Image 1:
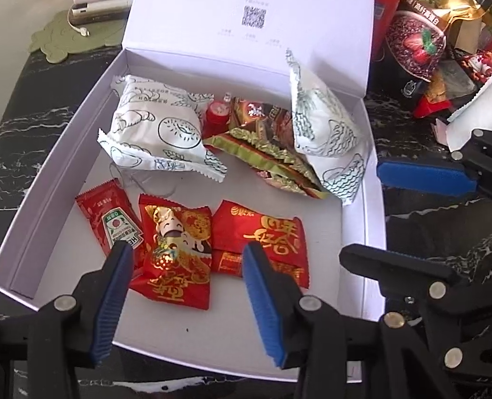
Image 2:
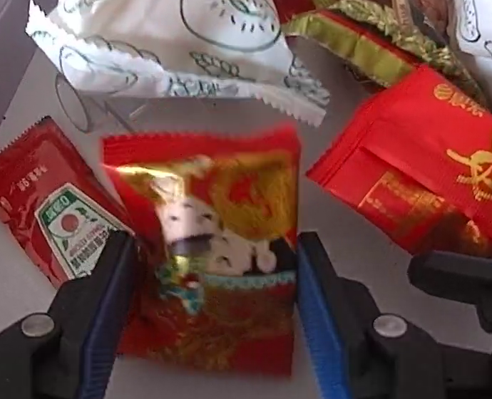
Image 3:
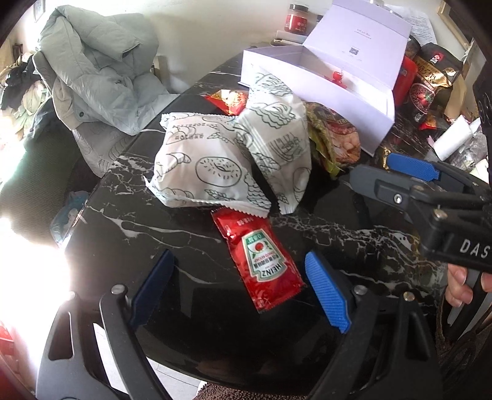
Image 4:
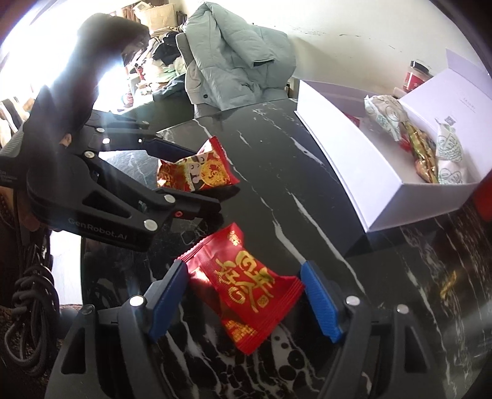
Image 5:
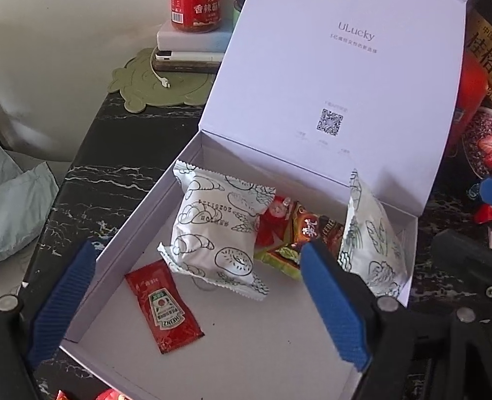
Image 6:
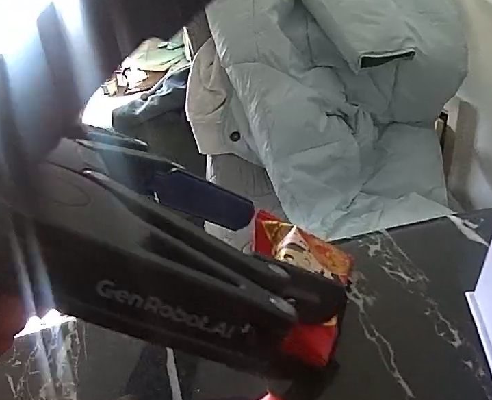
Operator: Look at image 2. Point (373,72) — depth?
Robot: 13.0 cm
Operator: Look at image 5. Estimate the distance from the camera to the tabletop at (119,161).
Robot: 31.8 cm
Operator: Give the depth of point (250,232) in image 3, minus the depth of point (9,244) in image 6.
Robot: 4.1 cm
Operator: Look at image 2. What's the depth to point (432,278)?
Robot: 10.7 cm
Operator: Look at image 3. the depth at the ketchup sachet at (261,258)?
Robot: 11.6 cm
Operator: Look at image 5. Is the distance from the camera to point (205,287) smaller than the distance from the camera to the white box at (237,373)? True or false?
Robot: false
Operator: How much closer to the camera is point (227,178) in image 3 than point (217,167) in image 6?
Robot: 59.2 cm
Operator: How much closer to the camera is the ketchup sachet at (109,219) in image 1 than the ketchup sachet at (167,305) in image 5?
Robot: 3.9 cm
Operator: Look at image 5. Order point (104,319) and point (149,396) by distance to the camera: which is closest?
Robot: point (149,396)
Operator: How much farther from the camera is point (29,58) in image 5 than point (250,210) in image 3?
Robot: 32.3 cm
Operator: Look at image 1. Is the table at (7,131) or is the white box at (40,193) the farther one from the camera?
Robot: the table
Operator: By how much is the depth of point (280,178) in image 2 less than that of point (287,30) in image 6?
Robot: 52.2 cm
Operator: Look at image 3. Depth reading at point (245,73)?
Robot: 23.9 cm
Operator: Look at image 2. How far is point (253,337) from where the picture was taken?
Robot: 11.2 cm
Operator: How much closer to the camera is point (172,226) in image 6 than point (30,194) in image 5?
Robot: 40.7 cm
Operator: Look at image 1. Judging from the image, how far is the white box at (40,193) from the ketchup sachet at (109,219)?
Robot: 5.4 cm
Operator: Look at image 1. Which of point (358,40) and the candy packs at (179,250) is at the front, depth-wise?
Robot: the candy packs at (179,250)
